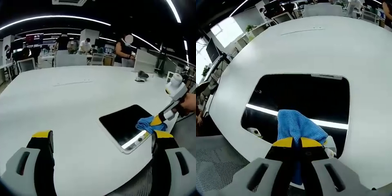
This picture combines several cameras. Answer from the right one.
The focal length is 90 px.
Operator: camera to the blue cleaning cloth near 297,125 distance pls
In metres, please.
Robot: 0.113 metres
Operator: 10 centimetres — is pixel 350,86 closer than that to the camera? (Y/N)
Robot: N
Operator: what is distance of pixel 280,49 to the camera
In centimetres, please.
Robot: 30.3 centimetres
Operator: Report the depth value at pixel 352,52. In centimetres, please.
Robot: 18.7 centimetres
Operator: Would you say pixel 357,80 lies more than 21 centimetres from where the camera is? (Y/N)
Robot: N
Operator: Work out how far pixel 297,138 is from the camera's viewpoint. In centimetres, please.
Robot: 10.0 centimetres
